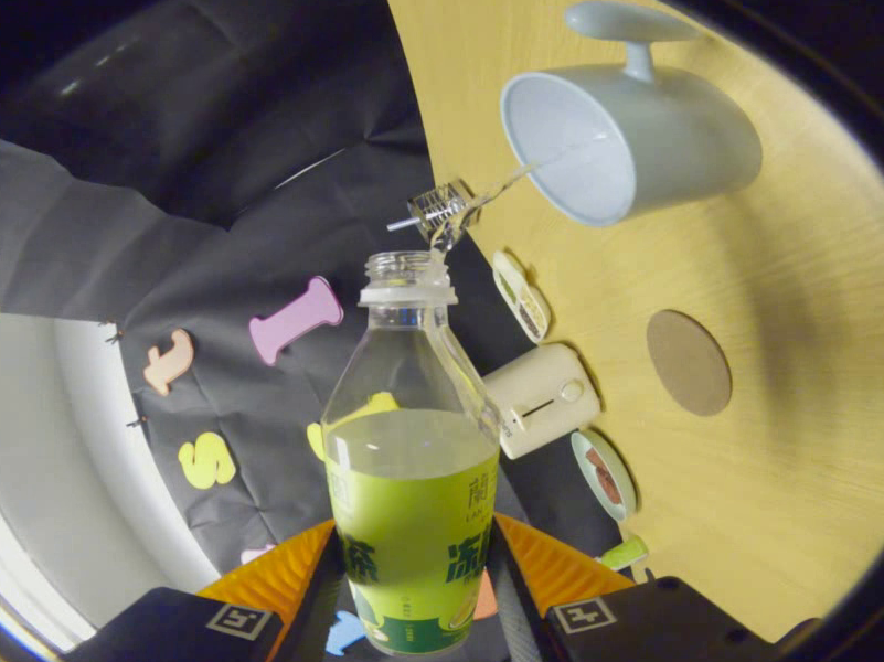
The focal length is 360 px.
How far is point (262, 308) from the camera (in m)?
0.913
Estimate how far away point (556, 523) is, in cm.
73.3
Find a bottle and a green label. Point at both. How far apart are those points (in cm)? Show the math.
Bottle: pixel (409, 424), depth ≈ 9.9 cm
Green label: pixel (414, 523), depth ≈ 9.8 cm
Difference in the image plane ≈ 3.5 cm
Depth difference = 9.9 - 9.8 = 0.1 cm
Total distance = √(difference in the image plane² + depth difference²) = √(3.5² + 0.1²) = 3.5 cm
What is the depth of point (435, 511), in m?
0.098
